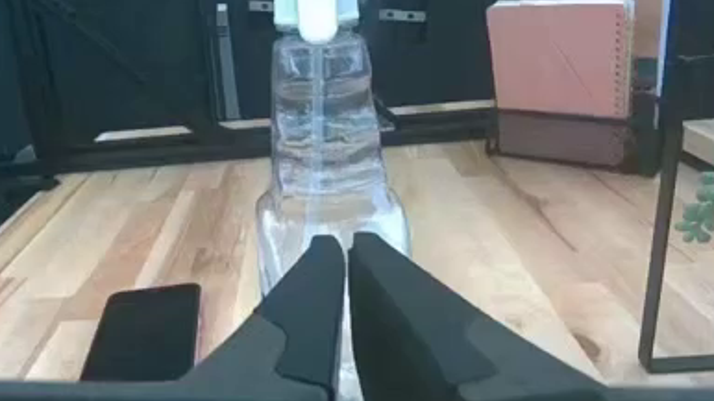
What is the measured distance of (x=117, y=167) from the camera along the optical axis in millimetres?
752

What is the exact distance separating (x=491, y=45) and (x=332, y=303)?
61.2 centimetres

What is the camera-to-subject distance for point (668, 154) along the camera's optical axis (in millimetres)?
323

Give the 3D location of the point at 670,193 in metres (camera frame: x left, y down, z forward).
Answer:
(-0.159, -0.005, 0.328)

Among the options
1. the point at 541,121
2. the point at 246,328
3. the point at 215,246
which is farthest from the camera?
the point at 541,121

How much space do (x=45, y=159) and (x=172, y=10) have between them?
0.253 meters

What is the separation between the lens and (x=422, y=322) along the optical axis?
0.074 m

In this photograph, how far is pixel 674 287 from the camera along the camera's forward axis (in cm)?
45.0

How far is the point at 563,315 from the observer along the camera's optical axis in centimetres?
42.3

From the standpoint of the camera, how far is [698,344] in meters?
0.393

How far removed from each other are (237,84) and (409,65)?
0.226 meters

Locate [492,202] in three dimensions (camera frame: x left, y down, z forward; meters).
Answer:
(-0.128, 0.000, 0.600)

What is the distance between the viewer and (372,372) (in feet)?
0.296

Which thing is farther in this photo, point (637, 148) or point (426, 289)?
point (637, 148)

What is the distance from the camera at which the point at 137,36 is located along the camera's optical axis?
2.360 ft

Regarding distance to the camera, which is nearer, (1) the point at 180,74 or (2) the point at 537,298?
(2) the point at 537,298

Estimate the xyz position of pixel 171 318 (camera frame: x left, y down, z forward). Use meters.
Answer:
(0.134, 0.085, 0.427)

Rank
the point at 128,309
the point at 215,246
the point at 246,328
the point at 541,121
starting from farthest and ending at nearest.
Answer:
the point at 541,121
the point at 215,246
the point at 128,309
the point at 246,328

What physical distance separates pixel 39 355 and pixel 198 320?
0.110 metres

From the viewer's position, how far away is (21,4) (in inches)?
25.57

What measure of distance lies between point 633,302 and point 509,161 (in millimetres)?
288

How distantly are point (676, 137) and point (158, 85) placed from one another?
595 millimetres
